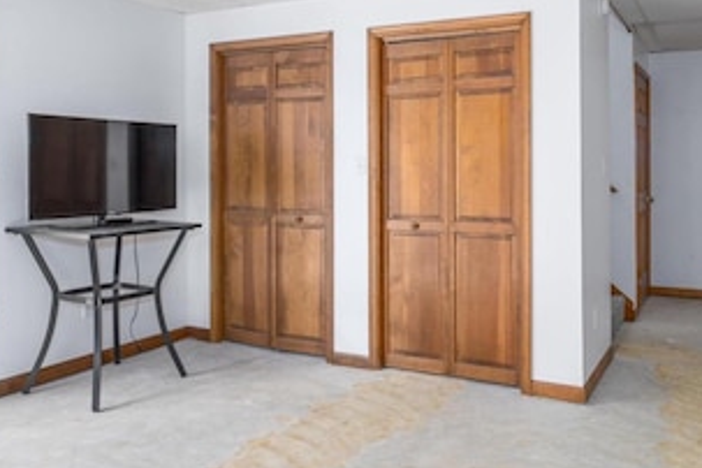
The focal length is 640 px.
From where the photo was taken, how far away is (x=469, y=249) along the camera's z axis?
13.5 feet

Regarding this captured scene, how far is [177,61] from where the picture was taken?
5259 millimetres

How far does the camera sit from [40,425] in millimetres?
3956

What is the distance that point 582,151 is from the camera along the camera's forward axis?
365 centimetres

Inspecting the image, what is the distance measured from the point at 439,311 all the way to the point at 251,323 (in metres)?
1.64

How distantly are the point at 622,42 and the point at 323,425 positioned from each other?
3.97 metres

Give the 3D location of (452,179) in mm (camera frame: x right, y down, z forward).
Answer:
(686, -369, 4121)

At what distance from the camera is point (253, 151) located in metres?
5.05

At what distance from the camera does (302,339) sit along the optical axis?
496cm

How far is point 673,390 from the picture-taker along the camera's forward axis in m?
3.86

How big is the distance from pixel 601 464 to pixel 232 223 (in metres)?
3.27

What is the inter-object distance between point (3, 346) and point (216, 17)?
2674 millimetres

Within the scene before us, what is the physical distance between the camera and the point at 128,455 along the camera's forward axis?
3.50 m

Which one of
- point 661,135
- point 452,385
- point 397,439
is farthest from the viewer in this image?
point 661,135

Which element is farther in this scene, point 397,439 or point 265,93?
point 265,93

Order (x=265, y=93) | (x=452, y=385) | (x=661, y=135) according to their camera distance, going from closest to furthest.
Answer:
(x=452, y=385)
(x=265, y=93)
(x=661, y=135)

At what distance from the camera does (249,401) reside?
4.09 meters

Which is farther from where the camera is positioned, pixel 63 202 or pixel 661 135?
pixel 661 135

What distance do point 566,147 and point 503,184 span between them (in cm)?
48

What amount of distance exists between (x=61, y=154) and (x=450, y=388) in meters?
2.80

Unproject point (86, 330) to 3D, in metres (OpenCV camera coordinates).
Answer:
(-1.76, 0.62, 4.87)

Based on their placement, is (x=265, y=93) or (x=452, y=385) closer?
(x=452, y=385)

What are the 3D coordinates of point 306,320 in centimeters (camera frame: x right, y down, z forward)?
(-28, 61, 492)
